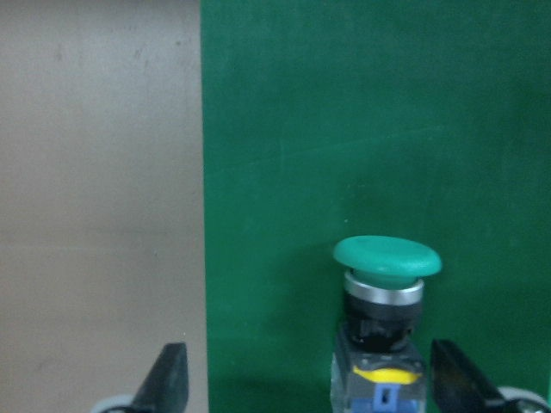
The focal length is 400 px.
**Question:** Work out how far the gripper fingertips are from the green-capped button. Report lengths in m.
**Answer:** 0.052m.

